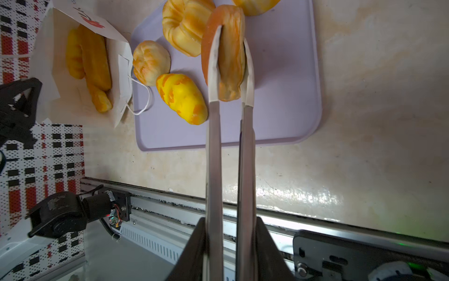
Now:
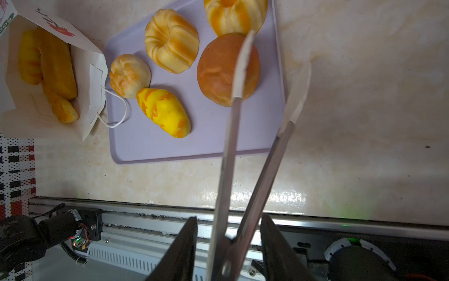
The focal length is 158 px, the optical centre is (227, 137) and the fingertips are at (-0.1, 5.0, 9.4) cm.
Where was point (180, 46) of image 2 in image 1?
[195, 24]
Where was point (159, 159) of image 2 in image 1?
[178, 147]
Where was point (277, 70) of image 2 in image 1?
[309, 40]
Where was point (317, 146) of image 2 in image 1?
[363, 136]
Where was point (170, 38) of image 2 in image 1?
[185, 15]
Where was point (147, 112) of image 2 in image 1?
[164, 98]
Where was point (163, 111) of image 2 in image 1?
[179, 97]
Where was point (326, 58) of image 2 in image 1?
[382, 13]
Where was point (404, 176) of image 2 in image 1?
out of view
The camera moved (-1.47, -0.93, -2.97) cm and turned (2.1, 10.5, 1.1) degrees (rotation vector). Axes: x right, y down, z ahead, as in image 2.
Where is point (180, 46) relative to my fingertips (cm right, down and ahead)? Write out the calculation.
Match in image 1: (195, 24)
Lens distortion: small
With the camera's turn undone = (195, 24) rotated by (-2.1, -10.5, -1.1) degrees = (162, 27)
Shift in y = 27 − 46 = -19 px
Pixels from centre = 27 − 137 = -110 px
Depth = (focal length × move down − pixels from centre × move ahead) ÷ shift = (158 × (-0.93) − (-110) × (-2.97)) ÷ (-19) = (-146.94 − 326.7) ÷ (-19) = -473.64 ÷ (-19) = 24.9 cm
Right of the camera ≈ -7.5 cm
Down from the camera ≈ -13.4 cm
From the fingertips = (right, down, depth) − fingertips = (-7.5, -13.4, 24.9) − (-0.1, 5.0, 9.4) = (-7.4, -18.4, 15.5) cm
Between the fingers? no
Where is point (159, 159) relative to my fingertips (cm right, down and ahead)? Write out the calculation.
Match in image 1: (178, 147)
Lens distortion: small
With the camera's turn undone = (178, 147) rotated by (-2.1, -10.5, -1.1) degrees = (144, 155)
Shift in x = 144 − 159 = -15 px
Pixels from centre = 144 − 227 = -83 px
Depth = (focal length × move right − pixels from centre × move ahead) ÷ shift = (158 × (-1.47) − (-83) × (-2.97)) ÷ (-15) = (-232.26 − 246.51) ÷ (-15) = -478.77 ÷ (-15) = 31.9 cm
Right of the camera ≈ -13.7 cm
Down from the camera ≈ 4.2 cm
From the fingertips = (right, down, depth) − fingertips = (-13.7, 4.2, 31.9) − (-0.1, 5.0, 9.4) = (-13.6, -0.8, 22.5) cm
Between the fingers? no
